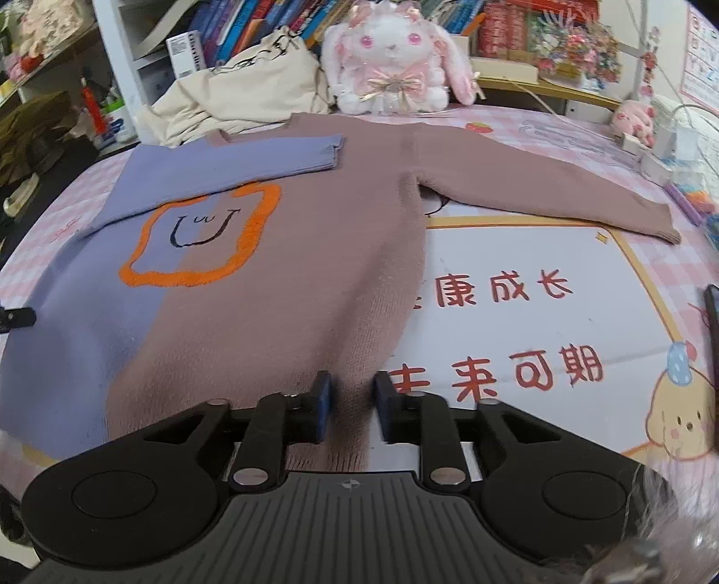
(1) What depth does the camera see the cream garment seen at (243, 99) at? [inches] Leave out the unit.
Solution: 17.1
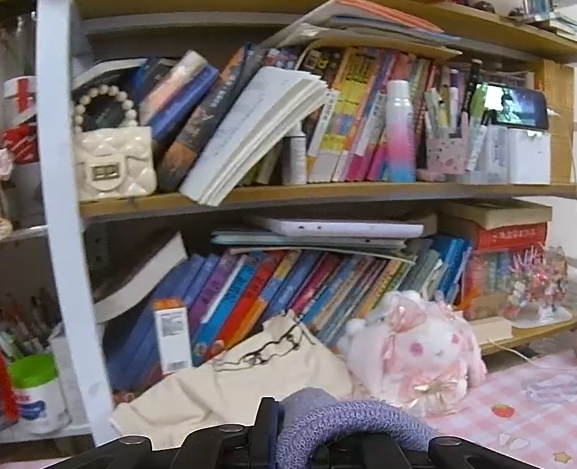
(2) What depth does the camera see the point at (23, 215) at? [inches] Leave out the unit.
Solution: 21.9
